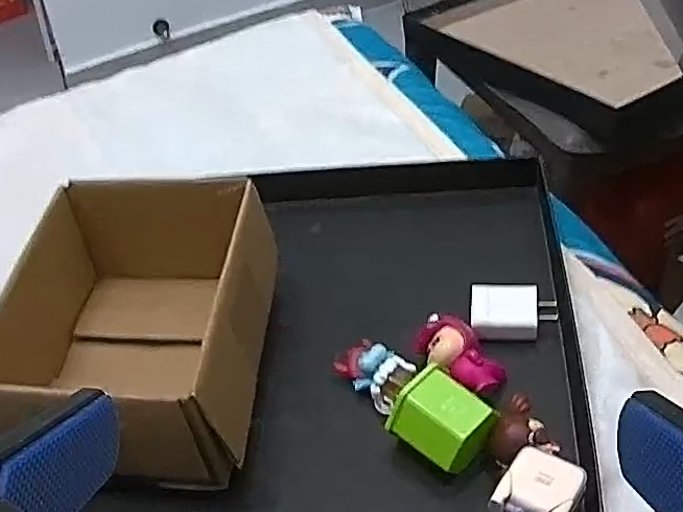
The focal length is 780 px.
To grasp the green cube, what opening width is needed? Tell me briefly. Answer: Roughly 6.0 cm.
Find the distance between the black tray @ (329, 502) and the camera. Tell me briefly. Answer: 45.8 cm or so.
